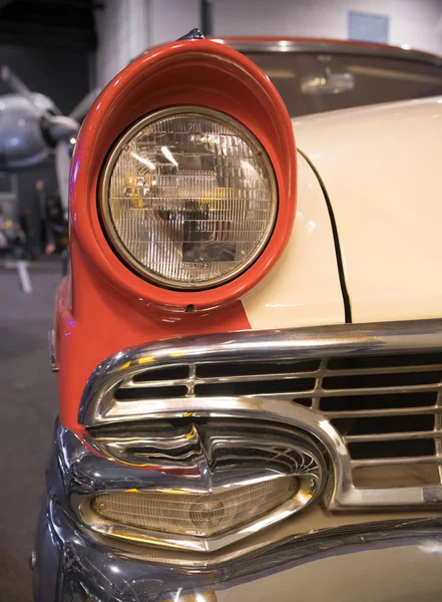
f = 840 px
I'm wondering how far the headlight lens at (189, 198) is from the spot at (219, 249).
Options: 5.8 centimeters | 3.8 centimeters
Answer:
5.8 centimeters
Between the spot at (179, 136) and the spot at (246, 405), how far is it?
Options: 27.1 centimeters | 10.8 centimeters | 17.1 centimeters | 43.0 centimeters
Answer:
27.1 centimeters
Give me the depth of the spot at (179, 136).
Options: 47.5 centimeters | 83.0 centimeters | 27.2 centimeters | 144.9 centimeters
Answer:
83.0 centimeters
does the headlight lens at (189, 198) sit further than 200 centimeters away from the lens
Options: No | Yes
Answer:
No
Depth to the spot at (219, 249), please.
Options: 129.4 centimeters | 82.9 centimeters
Answer:
82.9 centimeters
Work out how far the spot at (87, 465) is from the camera's viewpoint.
Options: 80.2 centimeters | 45.9 centimeters
Answer:
80.2 centimeters
Depth to the spot at (246, 405), please.
Options: 159.1 centimeters | 82.5 centimeters
Answer:
82.5 centimeters
